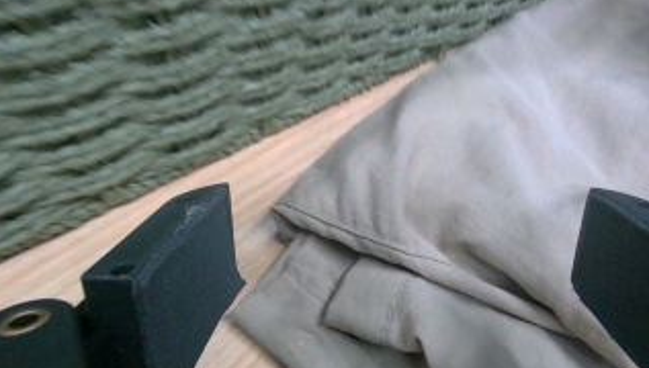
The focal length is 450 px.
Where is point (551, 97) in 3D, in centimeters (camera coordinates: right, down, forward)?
(10.3, -3.9, 19.4)

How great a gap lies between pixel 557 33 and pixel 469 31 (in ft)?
0.159

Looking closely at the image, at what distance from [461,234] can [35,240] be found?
0.119 m

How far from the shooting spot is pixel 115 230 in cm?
13.7

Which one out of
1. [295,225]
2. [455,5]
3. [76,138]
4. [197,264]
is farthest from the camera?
[455,5]

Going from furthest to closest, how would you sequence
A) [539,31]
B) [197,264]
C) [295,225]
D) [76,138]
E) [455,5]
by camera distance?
[539,31], [455,5], [295,225], [76,138], [197,264]

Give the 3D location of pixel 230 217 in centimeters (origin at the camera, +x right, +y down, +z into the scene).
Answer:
(-2.0, 0.7, 9.9)

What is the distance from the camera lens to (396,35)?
0.179 m

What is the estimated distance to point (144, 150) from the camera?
0.133m

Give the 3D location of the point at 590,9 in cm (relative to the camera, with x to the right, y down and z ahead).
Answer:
(14.5, -9.6, 23.2)

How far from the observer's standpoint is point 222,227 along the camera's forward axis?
0.095 m

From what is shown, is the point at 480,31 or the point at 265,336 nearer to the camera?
the point at 265,336

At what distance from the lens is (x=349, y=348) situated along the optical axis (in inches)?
4.59

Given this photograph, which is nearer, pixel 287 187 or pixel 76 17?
pixel 76 17

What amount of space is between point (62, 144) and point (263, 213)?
0.058 metres

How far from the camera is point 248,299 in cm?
12.5

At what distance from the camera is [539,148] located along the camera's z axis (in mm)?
170

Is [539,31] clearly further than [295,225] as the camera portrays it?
Yes

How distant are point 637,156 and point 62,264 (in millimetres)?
213

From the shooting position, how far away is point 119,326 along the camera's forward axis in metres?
0.067

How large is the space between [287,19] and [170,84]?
40 mm

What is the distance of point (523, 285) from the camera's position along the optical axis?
11.9 cm

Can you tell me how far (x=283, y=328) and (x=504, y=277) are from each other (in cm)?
6.4
